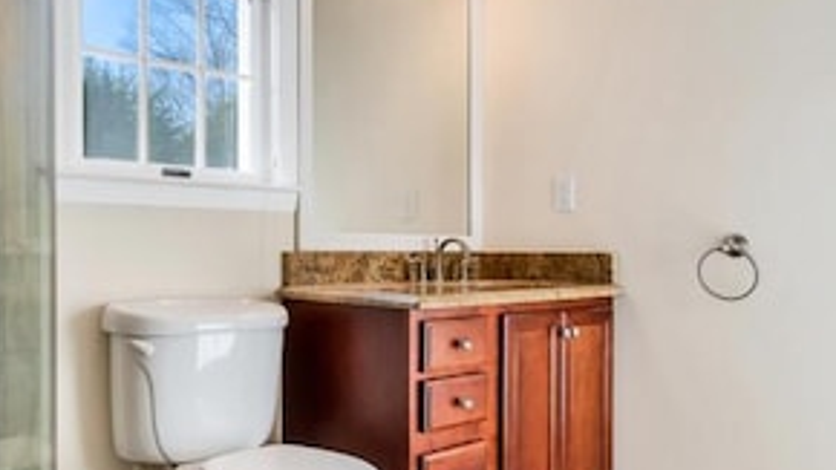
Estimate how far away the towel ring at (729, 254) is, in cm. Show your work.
Edges: (730, 232), (730, 303)
Actual size ≈ 19.4 cm
Size in pixels = 303 − 232 = 71 px
Focal length ≈ 760 px
Depth = focal length × actual size ÷ size in pixels = 760 × 19.4 ÷ 71 = 207.7 cm
